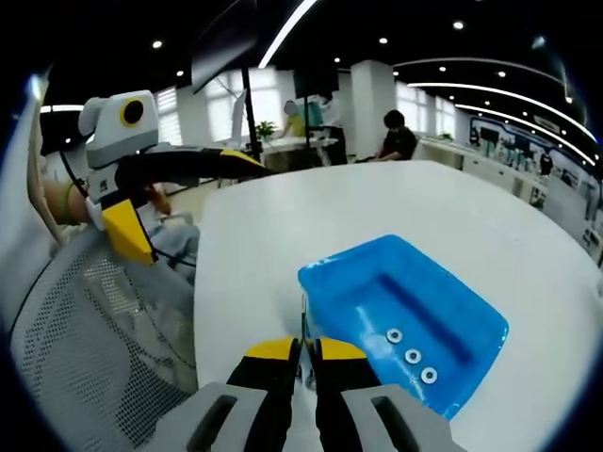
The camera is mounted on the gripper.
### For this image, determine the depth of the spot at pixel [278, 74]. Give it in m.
3.08m

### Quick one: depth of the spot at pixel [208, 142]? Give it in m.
3.35m

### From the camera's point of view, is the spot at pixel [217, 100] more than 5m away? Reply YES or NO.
NO

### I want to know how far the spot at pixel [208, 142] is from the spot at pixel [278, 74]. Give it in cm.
208cm

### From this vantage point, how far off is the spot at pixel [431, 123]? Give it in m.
4.17m

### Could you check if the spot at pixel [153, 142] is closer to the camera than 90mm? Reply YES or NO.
NO

